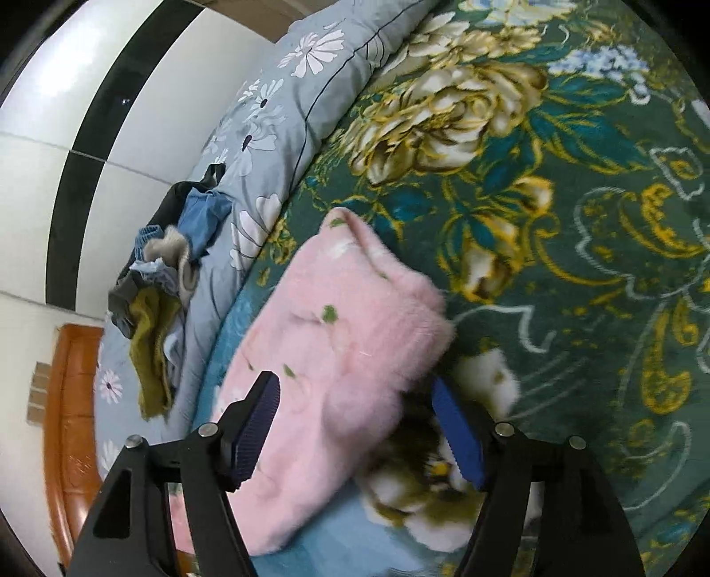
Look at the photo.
Of the spot at (258, 91) and the spot at (438, 341), which lies nearer to the camera? Use a full sentence.
=> Comparing the spot at (258, 91) and the spot at (438, 341), the smaller distance from the camera belongs to the spot at (438, 341).
If you measured from the camera, would the spot at (299, 83) or the spot at (182, 259) be closer? Use a full sentence.
=> Depth-wise, of the spot at (299, 83) and the spot at (182, 259), the nearer is the spot at (299, 83).
Camera-to-spot at (380, 88) range, in metres? Tell me briefly.
=> The spot at (380, 88) is at a depth of 0.271 m.
Would you say the spot at (126, 243) is behind the spot at (438, 252), depth-wise, from the camera's view?
=> yes
How far are the spot at (182, 259) and the spot at (299, 83) from each other, in metres? Use a full sentence.
=> The actual distance between the spot at (182, 259) and the spot at (299, 83) is close to 0.347 m.
